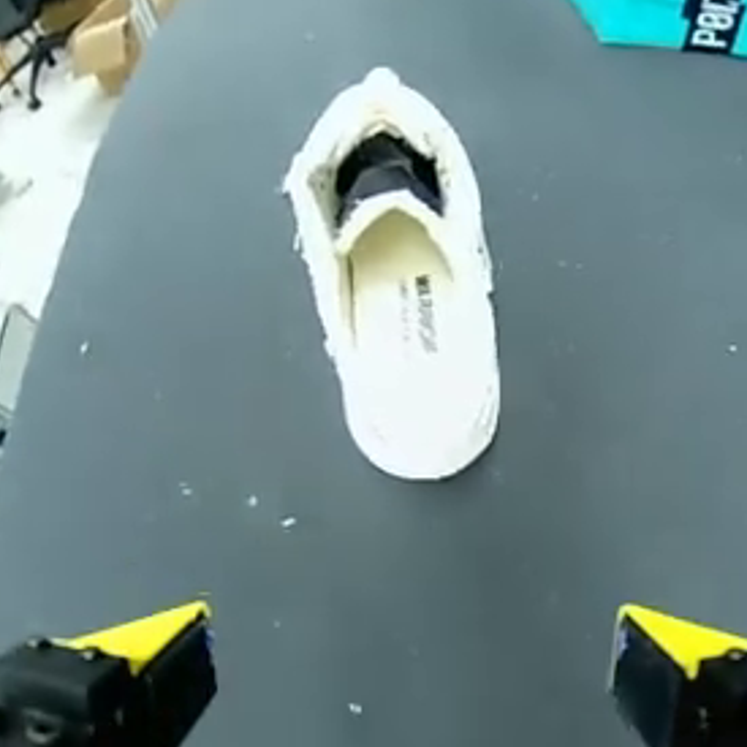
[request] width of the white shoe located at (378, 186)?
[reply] About 8.1 centimeters.
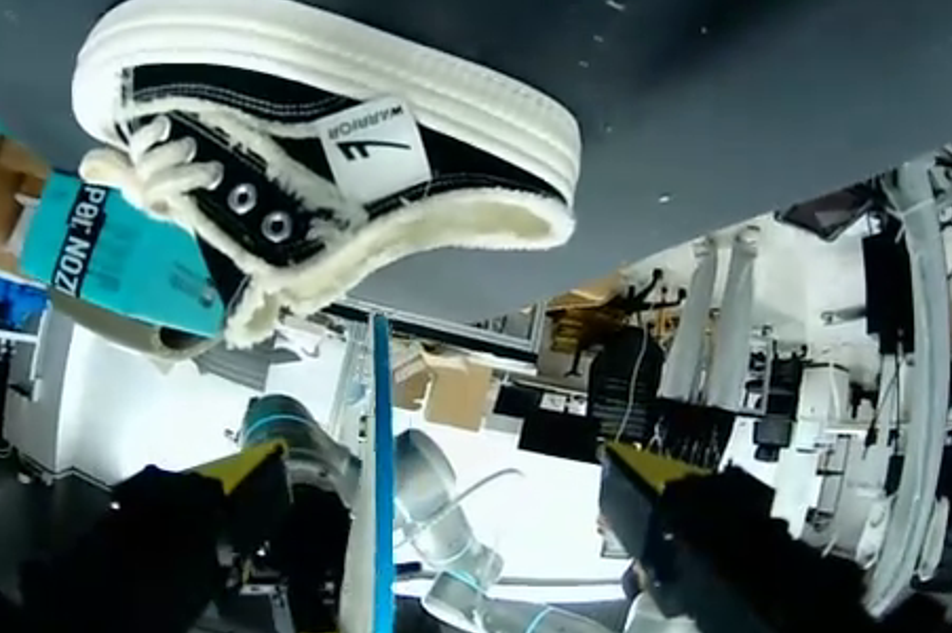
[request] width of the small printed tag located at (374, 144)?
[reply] About 3.4 centimeters.
